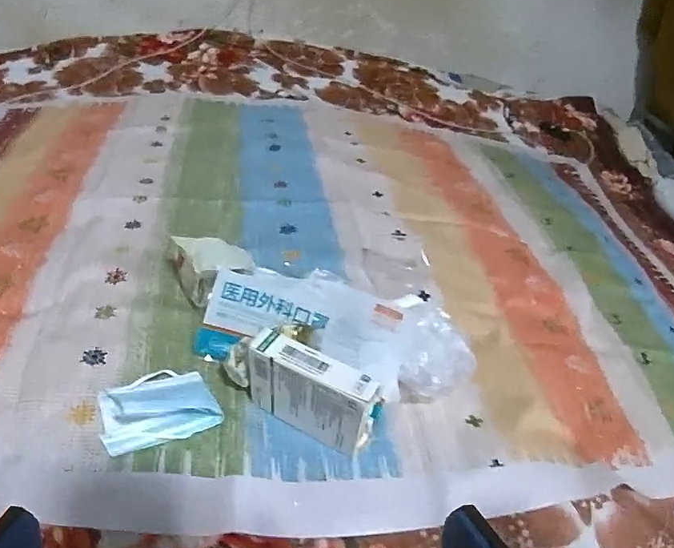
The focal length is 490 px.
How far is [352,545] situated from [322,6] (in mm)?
1238

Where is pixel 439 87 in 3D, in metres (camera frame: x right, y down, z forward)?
(0.281, -0.493, 1.214)

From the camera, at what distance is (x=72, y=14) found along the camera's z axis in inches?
41.51

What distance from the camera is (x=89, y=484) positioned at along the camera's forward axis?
11.40 inches

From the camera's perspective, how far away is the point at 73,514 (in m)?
0.27

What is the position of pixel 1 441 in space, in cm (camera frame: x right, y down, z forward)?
(-25.5, 11.9, 29.5)

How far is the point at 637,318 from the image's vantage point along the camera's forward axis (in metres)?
0.67

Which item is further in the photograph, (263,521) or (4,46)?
(4,46)

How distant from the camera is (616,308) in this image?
671 millimetres

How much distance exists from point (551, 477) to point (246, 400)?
276mm

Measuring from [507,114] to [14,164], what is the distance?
3.730ft

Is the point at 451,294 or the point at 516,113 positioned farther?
the point at 516,113

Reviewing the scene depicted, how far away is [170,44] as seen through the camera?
1.12m

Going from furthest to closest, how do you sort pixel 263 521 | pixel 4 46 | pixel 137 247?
pixel 4 46, pixel 137 247, pixel 263 521

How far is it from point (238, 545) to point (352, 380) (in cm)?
13.9

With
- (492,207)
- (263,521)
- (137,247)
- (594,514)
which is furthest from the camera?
(492,207)

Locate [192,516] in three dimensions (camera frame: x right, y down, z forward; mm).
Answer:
(-95, 162, 292)

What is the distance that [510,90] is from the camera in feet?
4.27

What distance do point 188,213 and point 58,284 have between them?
205 millimetres

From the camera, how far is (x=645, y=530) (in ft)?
1.21

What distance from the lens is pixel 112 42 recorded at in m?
1.09

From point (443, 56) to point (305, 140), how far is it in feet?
2.20

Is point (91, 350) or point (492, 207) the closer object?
point (91, 350)
